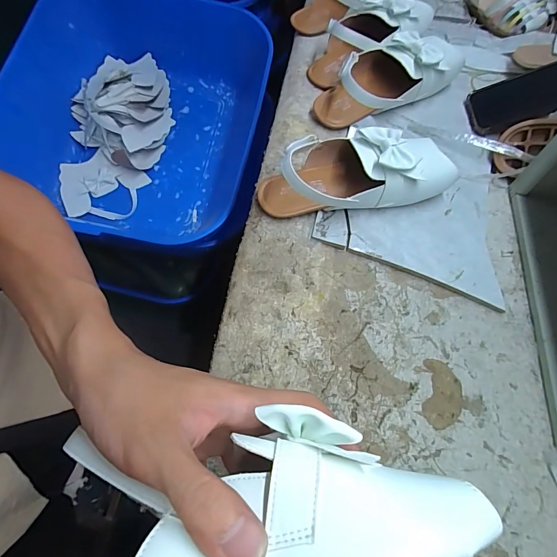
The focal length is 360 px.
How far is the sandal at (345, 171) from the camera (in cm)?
39.1
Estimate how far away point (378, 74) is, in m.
0.418
